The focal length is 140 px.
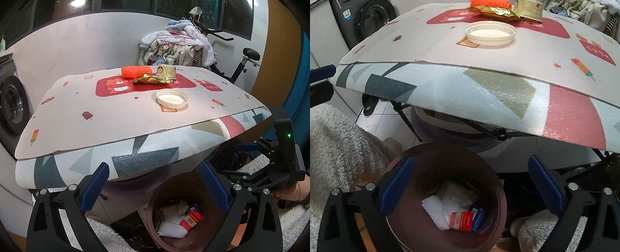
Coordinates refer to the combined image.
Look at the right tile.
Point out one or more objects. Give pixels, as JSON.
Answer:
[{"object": "open bin", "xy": [448, 250]}]

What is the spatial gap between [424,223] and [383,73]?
41.2cm

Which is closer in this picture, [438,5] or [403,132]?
[438,5]

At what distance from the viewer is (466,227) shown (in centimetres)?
33.4

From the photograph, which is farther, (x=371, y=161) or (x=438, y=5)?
(x=438, y=5)

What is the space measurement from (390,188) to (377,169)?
1.231 ft

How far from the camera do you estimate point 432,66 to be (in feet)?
0.592

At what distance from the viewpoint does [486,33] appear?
0.726 feet

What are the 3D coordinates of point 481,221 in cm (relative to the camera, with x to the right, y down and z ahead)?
(4.4, 27.7, 34.3)

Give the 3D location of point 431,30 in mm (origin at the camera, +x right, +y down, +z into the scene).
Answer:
(-78, -210, 262)

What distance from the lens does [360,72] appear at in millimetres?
220

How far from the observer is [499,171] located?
0.586m

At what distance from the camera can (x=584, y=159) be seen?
0.529 meters

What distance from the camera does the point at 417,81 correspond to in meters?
0.172

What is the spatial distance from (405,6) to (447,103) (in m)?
1.399

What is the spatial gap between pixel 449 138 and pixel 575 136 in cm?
43.2

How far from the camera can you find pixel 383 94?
0.595 feet

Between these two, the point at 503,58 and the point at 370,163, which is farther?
the point at 370,163
